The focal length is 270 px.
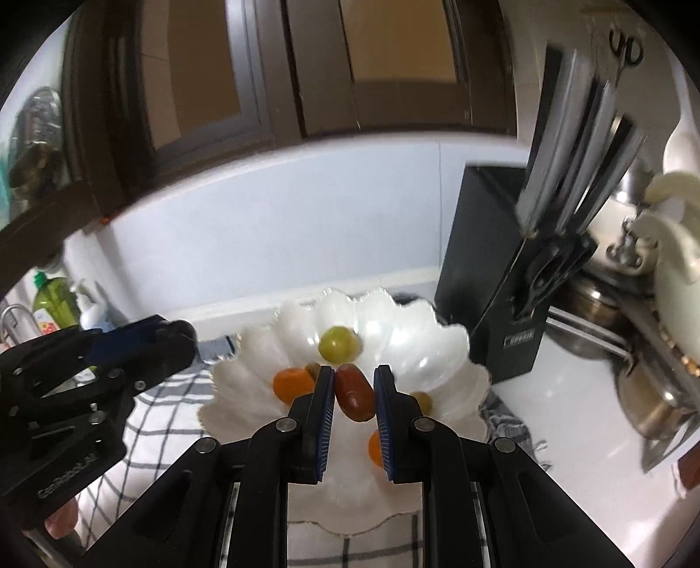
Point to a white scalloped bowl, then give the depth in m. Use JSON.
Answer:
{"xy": [411, 337], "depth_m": 0.315}

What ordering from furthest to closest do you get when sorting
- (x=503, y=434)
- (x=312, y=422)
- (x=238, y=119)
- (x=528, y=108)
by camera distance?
(x=238, y=119) > (x=528, y=108) > (x=503, y=434) > (x=312, y=422)

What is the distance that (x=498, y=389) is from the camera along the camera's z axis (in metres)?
0.275

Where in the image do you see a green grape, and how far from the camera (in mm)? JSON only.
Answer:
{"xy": [337, 344], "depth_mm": 313}

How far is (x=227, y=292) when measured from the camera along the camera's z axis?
1.281 ft

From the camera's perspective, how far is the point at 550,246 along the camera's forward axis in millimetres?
150

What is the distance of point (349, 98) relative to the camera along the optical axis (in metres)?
0.302

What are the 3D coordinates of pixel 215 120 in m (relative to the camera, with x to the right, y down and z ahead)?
(-0.245, -0.319, 0.351)

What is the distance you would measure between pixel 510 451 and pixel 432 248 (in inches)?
14.03

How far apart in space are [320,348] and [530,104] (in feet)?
1.630

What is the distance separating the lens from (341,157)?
0.975 ft

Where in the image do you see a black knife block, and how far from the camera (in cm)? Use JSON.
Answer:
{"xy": [503, 280], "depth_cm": 19.8}

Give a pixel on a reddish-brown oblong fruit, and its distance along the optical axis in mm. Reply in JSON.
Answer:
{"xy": [355, 392], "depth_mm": 114}

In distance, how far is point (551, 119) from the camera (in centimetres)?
9.4

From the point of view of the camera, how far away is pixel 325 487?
0.205 metres

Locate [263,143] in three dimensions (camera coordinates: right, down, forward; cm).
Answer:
(-14.8, -25.5, 36.8)

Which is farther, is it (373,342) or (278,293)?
(278,293)

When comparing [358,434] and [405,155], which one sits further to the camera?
[405,155]

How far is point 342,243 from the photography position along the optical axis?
1.208ft

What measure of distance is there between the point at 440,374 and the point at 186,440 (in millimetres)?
321

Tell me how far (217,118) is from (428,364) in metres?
0.514
